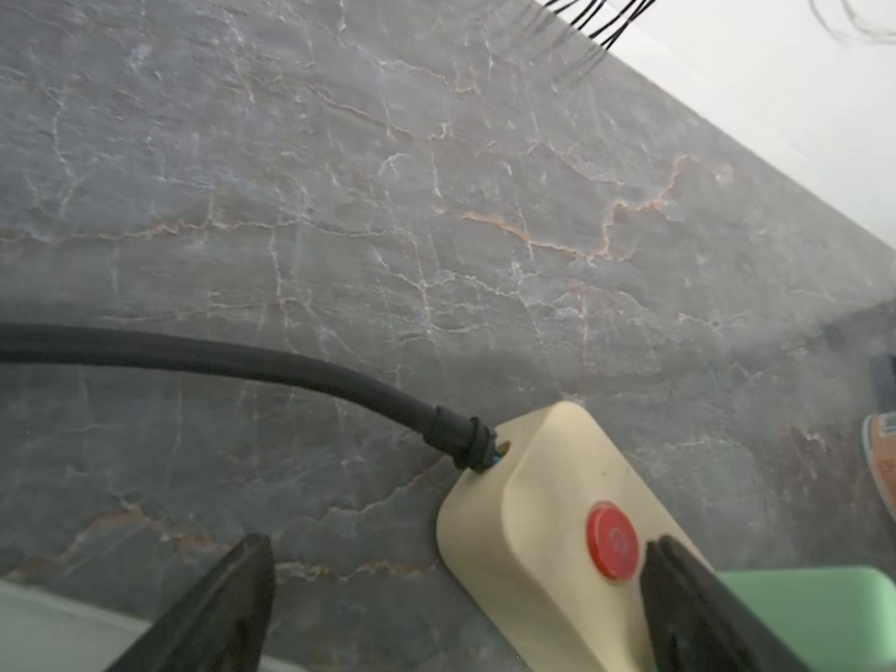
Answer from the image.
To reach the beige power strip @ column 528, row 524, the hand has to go right.
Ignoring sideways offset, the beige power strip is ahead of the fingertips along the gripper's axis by 0.8 centimetres.
